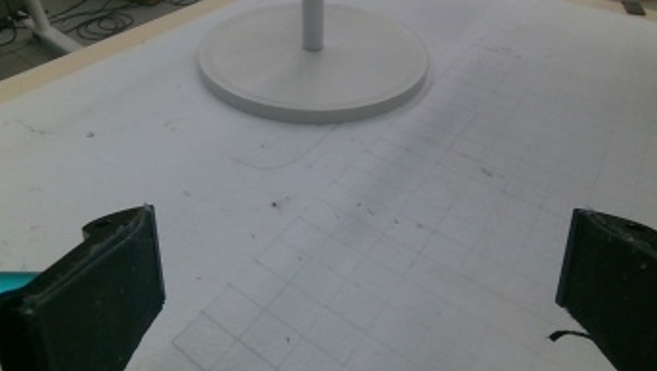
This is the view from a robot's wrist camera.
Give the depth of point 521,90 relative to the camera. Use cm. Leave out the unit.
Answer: 37.1
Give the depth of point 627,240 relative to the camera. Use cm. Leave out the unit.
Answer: 6.4
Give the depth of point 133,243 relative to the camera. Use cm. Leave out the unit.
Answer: 8.1
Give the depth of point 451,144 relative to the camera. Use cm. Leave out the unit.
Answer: 30.9
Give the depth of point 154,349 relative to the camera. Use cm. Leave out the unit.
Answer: 18.6
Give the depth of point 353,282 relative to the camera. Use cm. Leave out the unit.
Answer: 21.9
